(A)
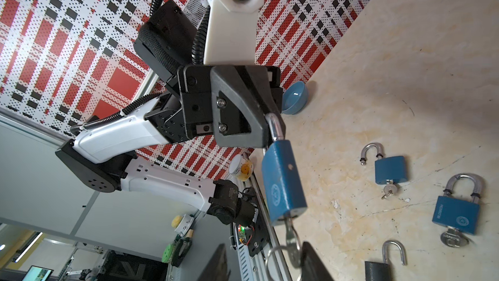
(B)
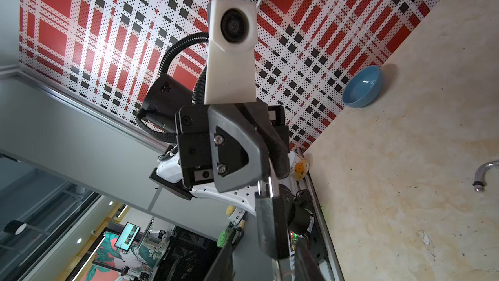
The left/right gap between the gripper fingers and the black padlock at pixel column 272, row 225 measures 0.007 metres right.
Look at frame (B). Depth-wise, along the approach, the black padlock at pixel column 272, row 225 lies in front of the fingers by 0.005 metres.
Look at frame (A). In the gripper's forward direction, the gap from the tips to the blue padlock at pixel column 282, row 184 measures 0.015 metres.
